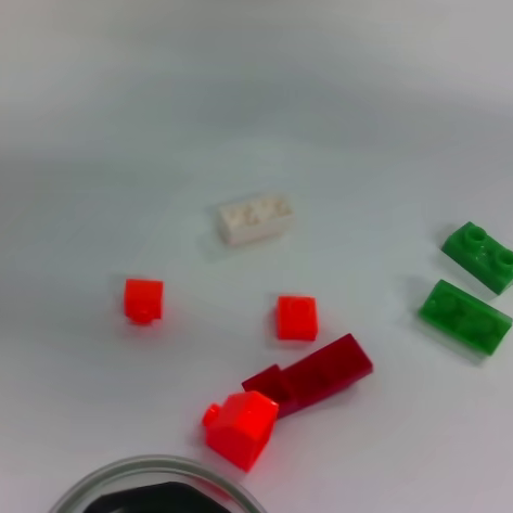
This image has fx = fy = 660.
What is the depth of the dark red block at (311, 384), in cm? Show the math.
Actual span ≈ 1.7 cm
Opposite edges: (300, 360), (319, 401)
Apparent span = √((319 - 300)² + (401 - 360)²) = 45 px
Distance = focal length × actual span / apparent span = 660 × 1.7 / 45 = 24.9 cm
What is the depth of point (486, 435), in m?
0.251
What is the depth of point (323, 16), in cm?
41.0
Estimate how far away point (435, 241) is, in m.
0.306
